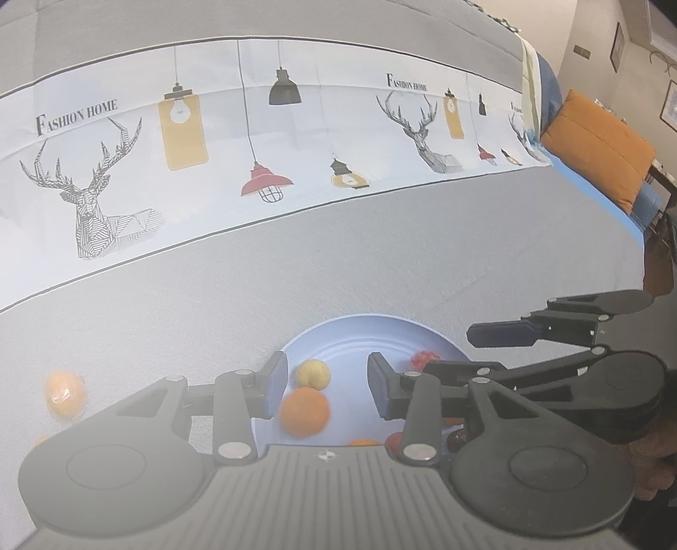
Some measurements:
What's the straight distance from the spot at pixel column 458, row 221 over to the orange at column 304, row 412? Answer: Around 39.3 centimeters.
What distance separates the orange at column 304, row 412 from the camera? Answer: About 20.6 centimeters from the camera.
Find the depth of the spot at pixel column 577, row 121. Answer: Approximately 94.4 centimeters.
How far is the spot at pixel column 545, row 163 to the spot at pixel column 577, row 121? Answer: The distance is about 42.0 centimeters.
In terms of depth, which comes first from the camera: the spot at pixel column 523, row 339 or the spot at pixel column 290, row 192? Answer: The spot at pixel column 523, row 339 is closest.
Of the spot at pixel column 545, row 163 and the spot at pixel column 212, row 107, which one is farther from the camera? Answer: The spot at pixel column 545, row 163 is farther.
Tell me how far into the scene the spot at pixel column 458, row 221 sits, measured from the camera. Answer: Approximately 47.0 centimeters.
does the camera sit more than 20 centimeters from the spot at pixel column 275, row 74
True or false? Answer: true
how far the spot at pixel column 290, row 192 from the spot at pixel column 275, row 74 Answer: Close to 20.4 centimeters.
